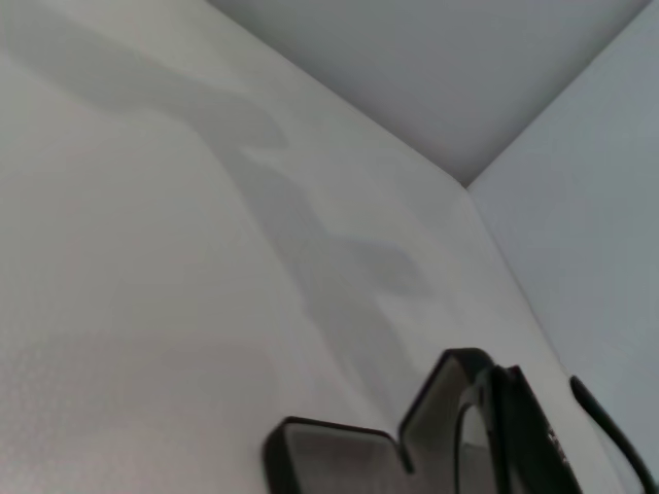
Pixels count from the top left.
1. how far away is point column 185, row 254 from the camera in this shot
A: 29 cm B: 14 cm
A
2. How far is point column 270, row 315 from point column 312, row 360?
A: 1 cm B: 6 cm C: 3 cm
C
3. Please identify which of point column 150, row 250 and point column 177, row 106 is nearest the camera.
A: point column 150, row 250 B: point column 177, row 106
A
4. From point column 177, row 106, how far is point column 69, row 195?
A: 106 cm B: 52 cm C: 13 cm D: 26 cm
C
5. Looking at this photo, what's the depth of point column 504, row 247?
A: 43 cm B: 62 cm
B
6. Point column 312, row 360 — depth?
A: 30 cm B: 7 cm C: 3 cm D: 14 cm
A
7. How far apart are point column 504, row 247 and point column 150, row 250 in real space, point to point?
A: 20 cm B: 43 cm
B
